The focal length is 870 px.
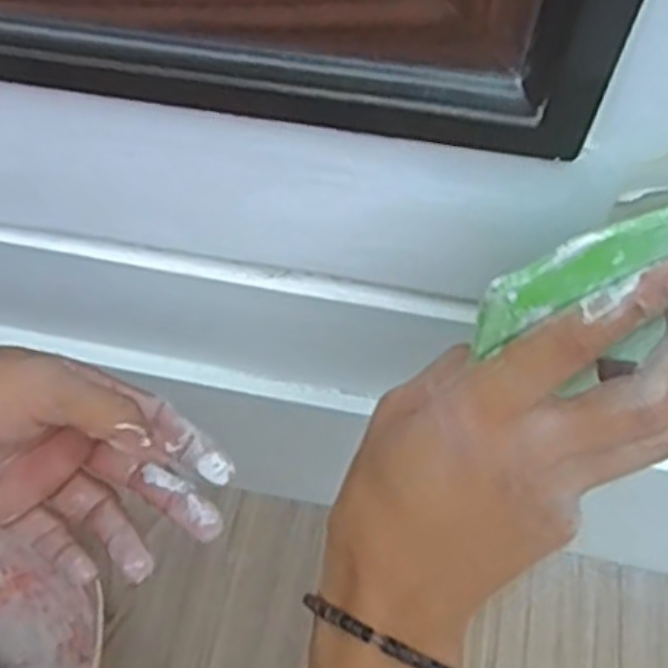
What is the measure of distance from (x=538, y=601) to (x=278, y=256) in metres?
0.359

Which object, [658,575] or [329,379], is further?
[658,575]

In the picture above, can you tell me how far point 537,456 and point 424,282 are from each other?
109mm

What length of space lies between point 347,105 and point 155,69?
67mm

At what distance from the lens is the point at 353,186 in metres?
0.335

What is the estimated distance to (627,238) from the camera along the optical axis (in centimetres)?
27.7

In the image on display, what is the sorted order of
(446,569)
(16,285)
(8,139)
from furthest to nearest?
1. (16,285)
2. (8,139)
3. (446,569)

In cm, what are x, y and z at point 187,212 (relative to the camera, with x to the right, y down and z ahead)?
(-6.5, -5.4, 38.2)

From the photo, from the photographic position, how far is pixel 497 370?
1.002 ft

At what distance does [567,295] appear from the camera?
0.297 m

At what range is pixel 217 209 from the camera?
1.236ft

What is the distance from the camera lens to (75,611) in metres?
0.609

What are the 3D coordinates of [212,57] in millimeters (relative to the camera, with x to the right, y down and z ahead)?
(-41, -93, 287)

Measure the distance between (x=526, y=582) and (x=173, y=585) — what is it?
25.0 cm

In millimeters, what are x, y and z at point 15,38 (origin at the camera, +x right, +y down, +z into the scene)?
(-111, -103, 295)

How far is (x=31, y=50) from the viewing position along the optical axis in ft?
0.971

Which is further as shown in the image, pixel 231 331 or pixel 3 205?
pixel 231 331

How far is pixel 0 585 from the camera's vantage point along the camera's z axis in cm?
61.4

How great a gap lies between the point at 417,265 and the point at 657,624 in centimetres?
38.5

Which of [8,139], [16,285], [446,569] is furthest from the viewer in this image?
[16,285]

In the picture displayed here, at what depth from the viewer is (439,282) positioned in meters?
0.385

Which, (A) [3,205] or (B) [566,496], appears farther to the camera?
(A) [3,205]

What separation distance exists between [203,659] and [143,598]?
59 millimetres
